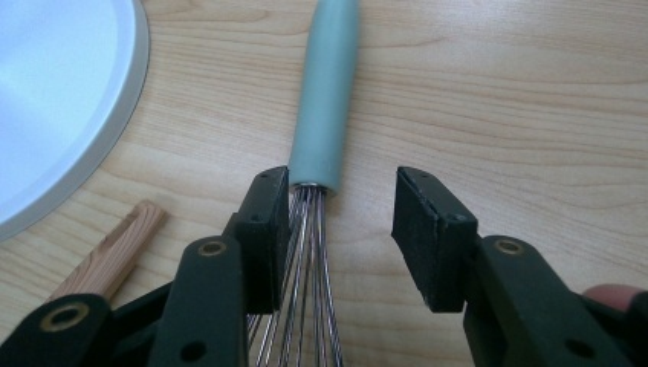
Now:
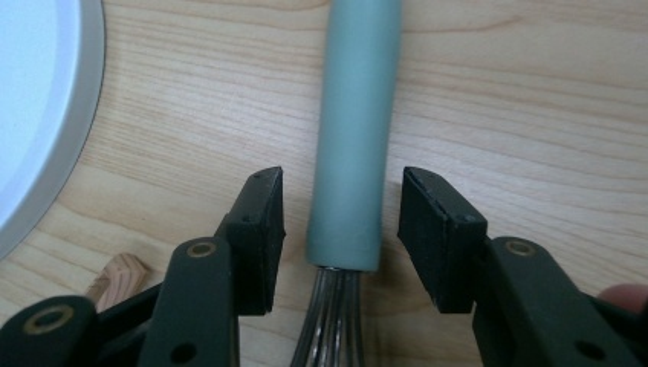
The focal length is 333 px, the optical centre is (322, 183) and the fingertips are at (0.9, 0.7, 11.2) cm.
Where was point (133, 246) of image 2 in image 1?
[156, 199]
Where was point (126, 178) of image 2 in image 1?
[154, 149]
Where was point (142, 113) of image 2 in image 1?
[171, 104]
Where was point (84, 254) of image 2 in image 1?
[117, 205]
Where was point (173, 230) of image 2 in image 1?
[187, 185]
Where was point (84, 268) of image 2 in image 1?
[116, 216]
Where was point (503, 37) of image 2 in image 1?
[433, 49]
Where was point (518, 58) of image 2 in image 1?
[444, 63]
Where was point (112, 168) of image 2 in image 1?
[145, 143]
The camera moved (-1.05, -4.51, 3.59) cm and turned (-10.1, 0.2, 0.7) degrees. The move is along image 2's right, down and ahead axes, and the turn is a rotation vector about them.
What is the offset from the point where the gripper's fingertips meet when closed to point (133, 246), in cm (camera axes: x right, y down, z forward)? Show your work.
Match in image 1: (156, 199)
Lens distortion: small
With the camera's turn undone = (156, 199) rotated by (10.1, -0.2, -0.7) degrees = (153, 142)
Parallax in y = 142 − 246 = -104 px
Pixels from centre = 142 − 183 = -41 px
Depth = (focal length × move down − pixels from centre × move ahead) / parallax = (333 × (-4.51) − (-41) × 3.59) / (-104) = (-1501.83 − (-147.19)) / (-104) = -1354.64 / (-104) = 13.0 cm
Right of the camera = (x − centre x) × depth / focal length = (133 − 322) × 13.0 / 333 = -7.4 cm
Down from the camera = (y − centre y) × depth / focal length = (246 − 183) × 13.0 / 333 = 2.5 cm
Offset = (right, down, depth) − fingertips = (-7.4, 2.5, 13.0) − (0.9, 0.7, 11.2) = (-8.3, 1.8, 1.8) cm
Is that point where the fingertips would close? no
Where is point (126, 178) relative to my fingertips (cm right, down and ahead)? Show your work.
Match in image 1: (154, 149)
Lens distortion: small
With the camera's turn undone = (154, 149) rotated by (10.1, -0.2, -0.7) degrees = (146, 90)
Parallax in y = 90 − 178 = -88 px
Pixels from centre = 90 − 183 = -93 px
Depth = (focal length × move down − pixels from centre × move ahead) / parallax = (333 × (-4.51) − (-93) × 3.59) / (-88) = (-1501.83 − (-333.87)) / (-88) = -1167.96 / (-88) = 13.3 cm
Right of the camera = (x − centre x) × depth / focal length = (126 − 322) × 13.3 / 333 = -7.8 cm
Down from the camera = (y − centre y) × depth / focal length = (178 − 183) × 13.3 / 333 = -0.2 cm
Offset = (right, down, depth) − fingertips = (-7.8, -0.2, 13.3) − (0.9, 0.7, 11.2) = (-8.7, -0.9, 2.1) cm
Is that point where the fingertips would close? no
